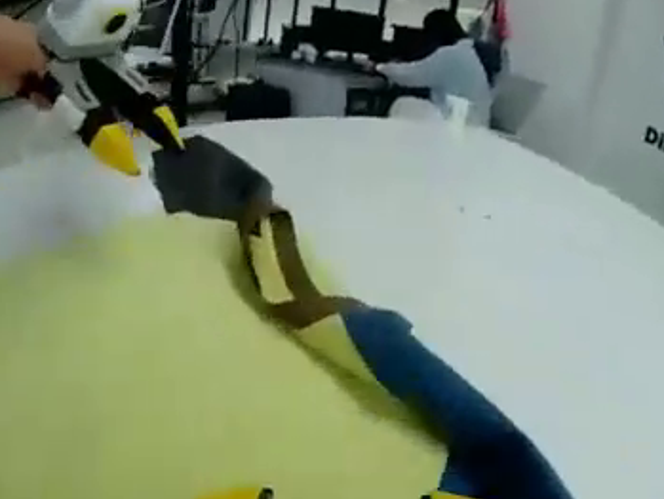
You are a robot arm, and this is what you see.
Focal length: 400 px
Question: Tell me how far into the scene the seated person at (440, 61) sits, measured from the camera.
Answer: Around 197.9 centimetres.

Question: How far away from the viewer does point (624, 174) sit?
Answer: Estimated at 202.3 centimetres.

Question: Compute the norm of the vector from point (368, 231) to the seated person at (440, 61).
Answer: roughly 195.5 centimetres

